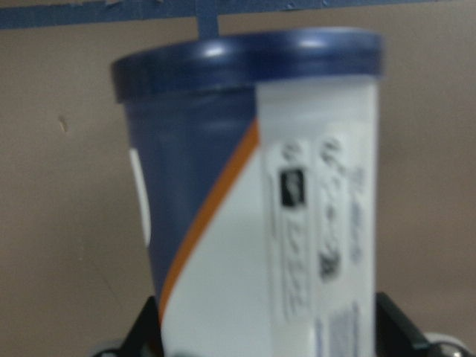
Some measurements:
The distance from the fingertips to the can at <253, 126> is 10.0 cm.
